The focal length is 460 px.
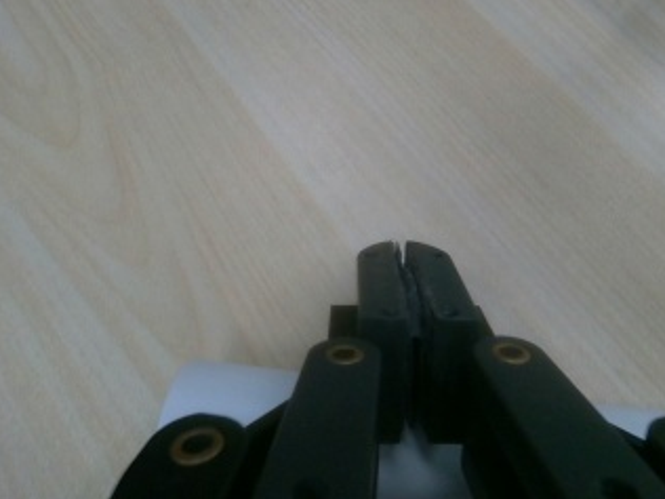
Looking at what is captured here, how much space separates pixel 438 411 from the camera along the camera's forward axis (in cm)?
7.5

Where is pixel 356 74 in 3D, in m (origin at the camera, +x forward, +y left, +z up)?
(0.139, -0.008, 0.053)

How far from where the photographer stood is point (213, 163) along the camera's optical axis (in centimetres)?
13.1

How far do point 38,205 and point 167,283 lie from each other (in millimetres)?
44

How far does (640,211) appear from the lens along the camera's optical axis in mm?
120

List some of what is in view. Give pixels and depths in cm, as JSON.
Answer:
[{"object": "white tube", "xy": [228, 392], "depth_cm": 8.7}]

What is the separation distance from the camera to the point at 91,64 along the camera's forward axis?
145 mm

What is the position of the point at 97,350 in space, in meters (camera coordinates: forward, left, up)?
(0.115, 0.057, -0.025)

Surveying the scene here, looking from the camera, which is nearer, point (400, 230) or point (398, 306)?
point (398, 306)

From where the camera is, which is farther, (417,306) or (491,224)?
(491,224)

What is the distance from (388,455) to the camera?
0.272ft

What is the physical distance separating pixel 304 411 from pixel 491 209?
8.5cm

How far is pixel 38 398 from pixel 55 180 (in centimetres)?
5.9

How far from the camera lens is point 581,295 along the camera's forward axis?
4.45 inches

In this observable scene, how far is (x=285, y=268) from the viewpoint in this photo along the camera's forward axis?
12.0 cm

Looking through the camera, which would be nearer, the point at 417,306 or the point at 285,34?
the point at 417,306

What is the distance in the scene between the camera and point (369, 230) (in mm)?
122

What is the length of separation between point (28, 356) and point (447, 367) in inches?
4.02
